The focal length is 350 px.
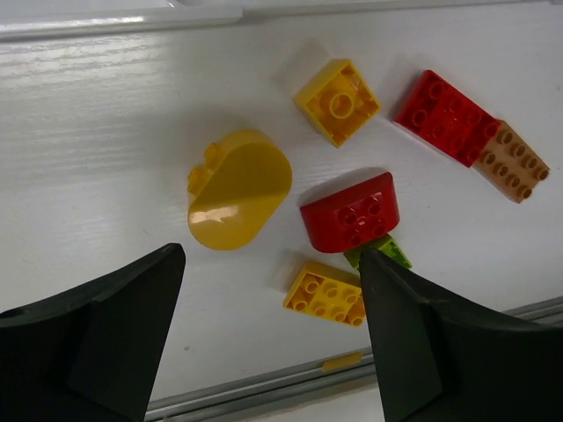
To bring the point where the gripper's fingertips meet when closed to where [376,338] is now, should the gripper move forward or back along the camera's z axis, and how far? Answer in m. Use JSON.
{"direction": "back", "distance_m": 0.029}

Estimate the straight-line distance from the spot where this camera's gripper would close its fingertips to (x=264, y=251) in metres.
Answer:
0.079

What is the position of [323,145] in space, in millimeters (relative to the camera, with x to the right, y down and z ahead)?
(25, -41, 206)

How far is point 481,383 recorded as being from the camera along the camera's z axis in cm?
5.9

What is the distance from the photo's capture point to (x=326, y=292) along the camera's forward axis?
0.227 m

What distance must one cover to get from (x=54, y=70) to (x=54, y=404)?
0.151 m

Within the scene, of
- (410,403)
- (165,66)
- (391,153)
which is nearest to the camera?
(410,403)

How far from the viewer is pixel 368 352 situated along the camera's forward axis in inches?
11.65

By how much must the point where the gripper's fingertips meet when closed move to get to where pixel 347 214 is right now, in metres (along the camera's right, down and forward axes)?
(0.045, -0.016, 0.056)

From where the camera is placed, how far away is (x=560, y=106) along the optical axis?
0.234m

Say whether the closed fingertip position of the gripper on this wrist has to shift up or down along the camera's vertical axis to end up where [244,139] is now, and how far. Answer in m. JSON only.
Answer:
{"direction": "up", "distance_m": 0.054}

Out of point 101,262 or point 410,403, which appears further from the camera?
point 101,262

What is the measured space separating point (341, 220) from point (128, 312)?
0.137 metres

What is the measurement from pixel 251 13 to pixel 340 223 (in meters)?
0.123

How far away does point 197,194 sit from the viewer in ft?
0.561

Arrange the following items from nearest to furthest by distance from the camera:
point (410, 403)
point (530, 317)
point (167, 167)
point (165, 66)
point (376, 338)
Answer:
point (410, 403), point (376, 338), point (165, 66), point (167, 167), point (530, 317)

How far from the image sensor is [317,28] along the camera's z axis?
0.583ft

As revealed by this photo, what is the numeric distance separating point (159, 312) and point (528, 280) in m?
0.321

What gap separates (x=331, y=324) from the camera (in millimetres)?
271

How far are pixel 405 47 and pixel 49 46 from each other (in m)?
0.179

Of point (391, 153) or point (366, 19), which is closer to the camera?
point (366, 19)

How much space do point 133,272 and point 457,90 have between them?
0.188 m

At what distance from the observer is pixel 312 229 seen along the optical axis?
219 mm

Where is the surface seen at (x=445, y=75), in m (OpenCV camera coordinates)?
(0.098, -0.083, 0.205)

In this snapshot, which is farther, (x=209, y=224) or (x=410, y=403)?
(x=209, y=224)

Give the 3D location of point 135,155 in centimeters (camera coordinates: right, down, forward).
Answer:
(-7.8, -3.2, 18.4)

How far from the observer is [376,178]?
0.221 metres
